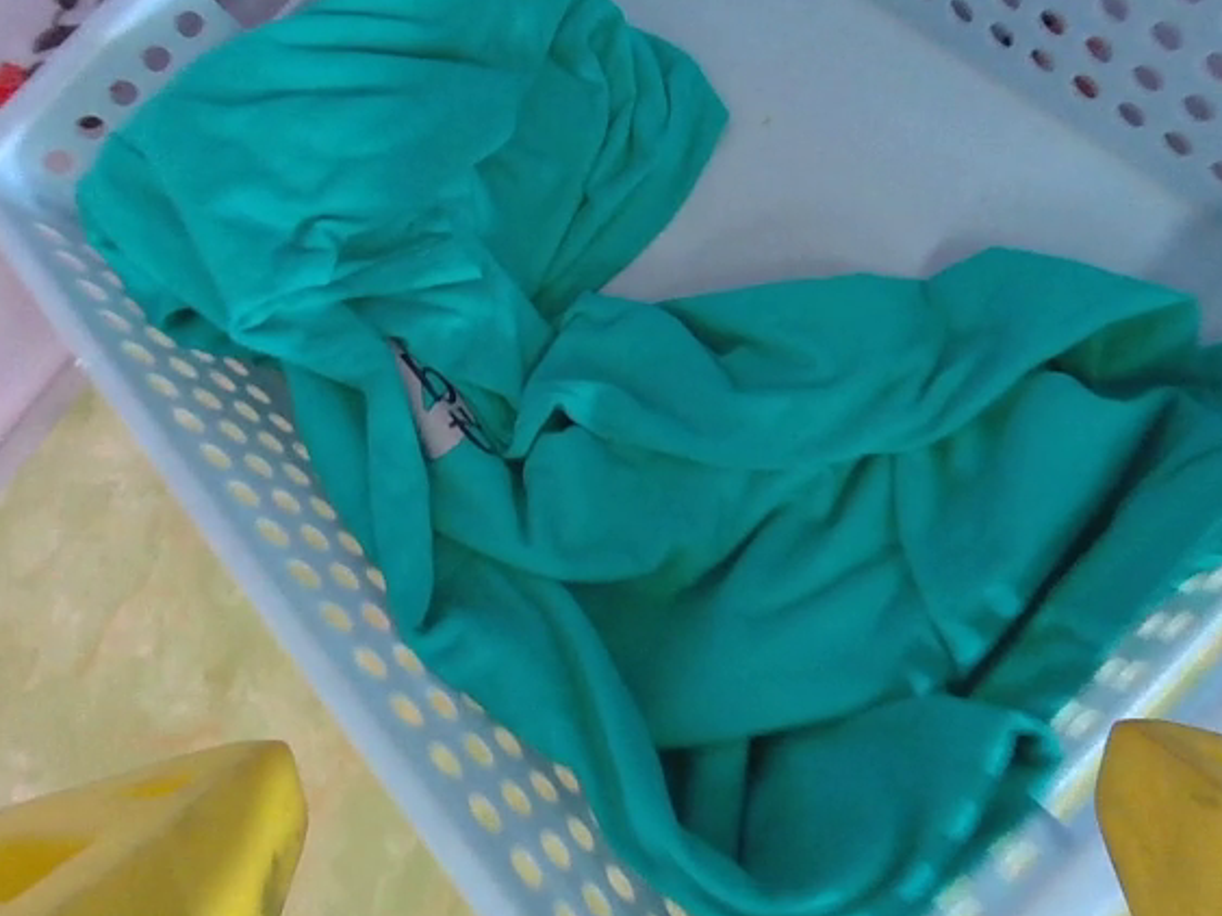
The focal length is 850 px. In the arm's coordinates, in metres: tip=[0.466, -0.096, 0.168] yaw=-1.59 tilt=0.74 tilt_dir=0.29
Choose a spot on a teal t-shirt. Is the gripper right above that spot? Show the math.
Teal t-shirt: pixel (741, 485)
Where the gripper would land: (828, 718)
Error right in the picture ≈ -0.021 m
Error up in the picture ≈ 0.061 m
Picture right, in the arm's axes = (cos(yaw), sin(yaw)) = (cos(-1.59), sin(-1.59)) = (-0.019, -1.000)
Picture up, in the arm's axes = (-sin(yaw), cos(yaw)) = (1.000, -0.019)
Move = error right × picture right + error up × picture up = -0.021 × (-0.019, -1.000) + 0.061 × (1.000, -0.019) = (0.061, 0.020) m
Target = tip + move = (0.466, -0.096) + (0.061, 0.020) = (0.527, -0.076) m
Length of the move = √(0.061² + 0.020²) = 0.064 m
Lined up (within 0.02 m)? 0.064 ≥ 0.02, so no
